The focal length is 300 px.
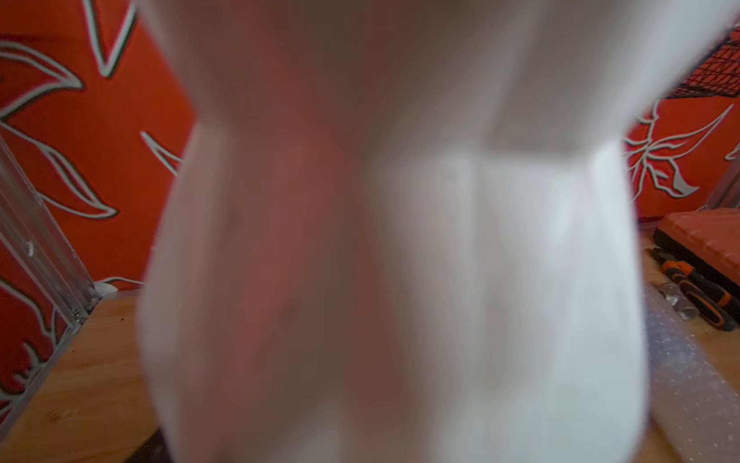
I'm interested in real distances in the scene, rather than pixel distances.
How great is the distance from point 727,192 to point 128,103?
1.06m

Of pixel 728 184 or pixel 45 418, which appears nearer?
pixel 45 418

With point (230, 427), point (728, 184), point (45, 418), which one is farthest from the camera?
point (728, 184)

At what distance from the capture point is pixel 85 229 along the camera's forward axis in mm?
408

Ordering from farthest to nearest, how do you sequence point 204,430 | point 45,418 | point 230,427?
1. point 45,418
2. point 204,430
3. point 230,427

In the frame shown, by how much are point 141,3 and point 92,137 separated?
0.22 metres

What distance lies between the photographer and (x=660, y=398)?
0.993 ft

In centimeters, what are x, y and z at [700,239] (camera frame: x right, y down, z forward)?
(52.2, 1.1, 45.6)

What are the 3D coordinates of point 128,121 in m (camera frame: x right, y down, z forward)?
(-0.284, -0.122, 0.349)

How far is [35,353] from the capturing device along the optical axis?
15.59 inches

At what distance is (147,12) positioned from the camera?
0.21 meters

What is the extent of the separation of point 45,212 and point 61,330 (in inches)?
6.07

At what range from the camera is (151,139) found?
36.3cm

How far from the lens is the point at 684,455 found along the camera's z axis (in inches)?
11.30

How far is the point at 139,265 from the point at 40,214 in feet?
0.40

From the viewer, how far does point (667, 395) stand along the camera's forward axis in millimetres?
296

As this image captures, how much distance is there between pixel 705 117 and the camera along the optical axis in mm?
501

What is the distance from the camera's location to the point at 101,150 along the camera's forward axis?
0.36 meters

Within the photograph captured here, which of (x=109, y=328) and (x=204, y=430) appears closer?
(x=204, y=430)

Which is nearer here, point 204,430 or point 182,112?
point 204,430

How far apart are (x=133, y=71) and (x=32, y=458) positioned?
368mm

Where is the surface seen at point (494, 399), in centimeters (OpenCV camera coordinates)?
(3.5, 4.3, 8.5)

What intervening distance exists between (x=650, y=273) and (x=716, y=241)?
100mm
